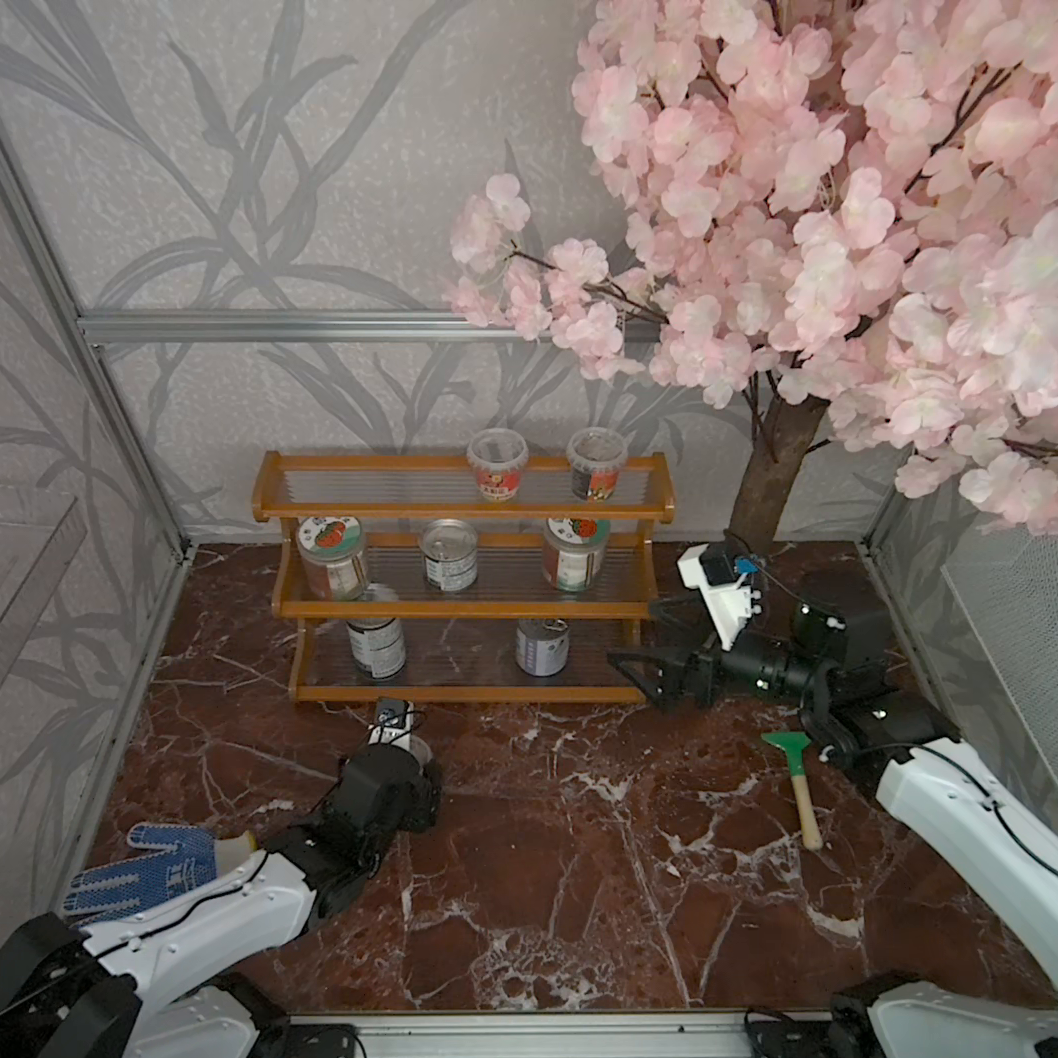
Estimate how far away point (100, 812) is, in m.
0.949
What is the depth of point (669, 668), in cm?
64.0
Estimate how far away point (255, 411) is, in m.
1.080
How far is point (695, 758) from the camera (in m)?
0.980
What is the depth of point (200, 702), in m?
1.045
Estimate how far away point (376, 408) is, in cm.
108.3
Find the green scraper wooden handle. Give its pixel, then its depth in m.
(811, 832), 0.897 m
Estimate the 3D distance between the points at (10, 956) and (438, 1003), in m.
0.472
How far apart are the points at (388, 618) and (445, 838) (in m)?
0.286
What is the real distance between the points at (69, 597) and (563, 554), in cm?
65.7
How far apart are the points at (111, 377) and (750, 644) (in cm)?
90.5
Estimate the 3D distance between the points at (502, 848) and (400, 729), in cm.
24.2
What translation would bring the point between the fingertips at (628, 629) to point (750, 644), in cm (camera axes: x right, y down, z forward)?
9.5, 1.0, -7.8
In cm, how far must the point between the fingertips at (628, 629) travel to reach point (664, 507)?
18.7
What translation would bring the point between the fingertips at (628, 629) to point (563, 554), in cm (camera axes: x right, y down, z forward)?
-4.9, -8.6, 17.6
